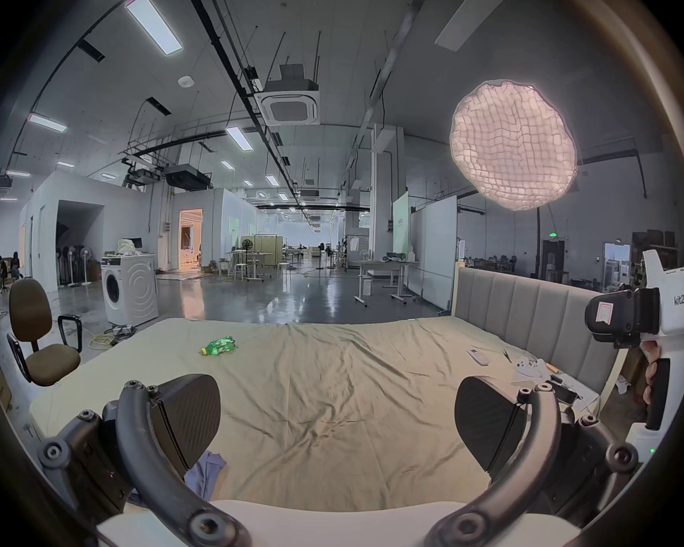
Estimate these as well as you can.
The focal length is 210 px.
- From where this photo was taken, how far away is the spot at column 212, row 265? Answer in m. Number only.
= 6.11
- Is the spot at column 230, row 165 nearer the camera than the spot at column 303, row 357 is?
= No.
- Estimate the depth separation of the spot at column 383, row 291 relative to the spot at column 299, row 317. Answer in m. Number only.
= 1.79
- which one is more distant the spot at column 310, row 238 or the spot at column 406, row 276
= spot at column 310, row 238
